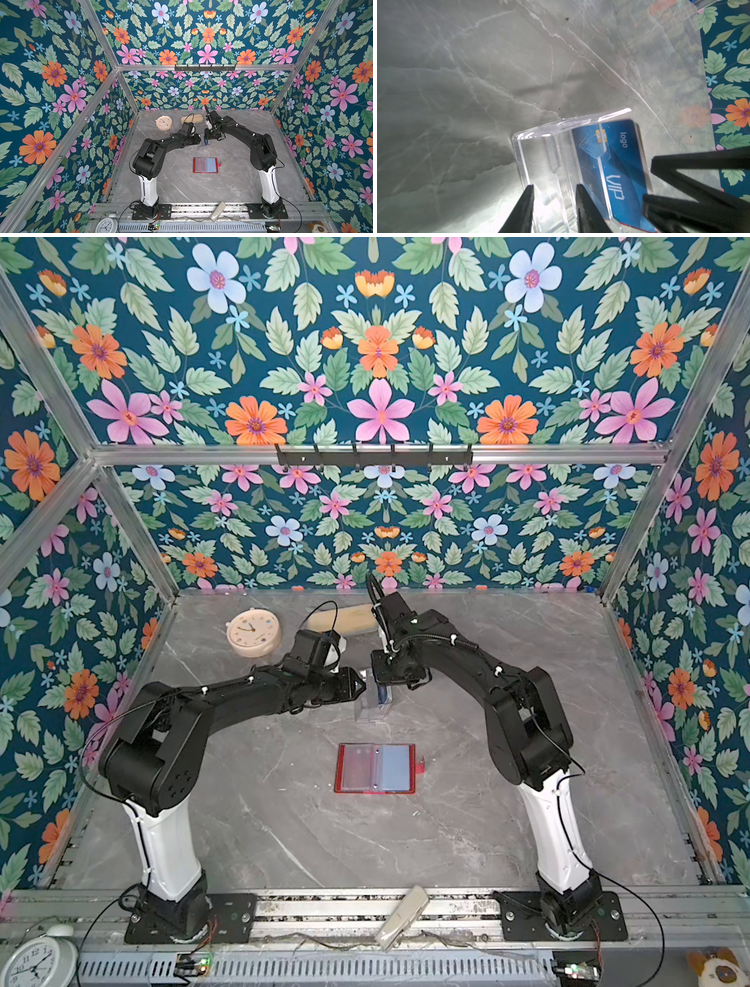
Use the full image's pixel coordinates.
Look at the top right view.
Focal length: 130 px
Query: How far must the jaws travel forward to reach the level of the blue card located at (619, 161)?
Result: The blue card located at (619, 161): 1.6 cm.
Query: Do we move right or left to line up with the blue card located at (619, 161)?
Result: Confirmed: right.
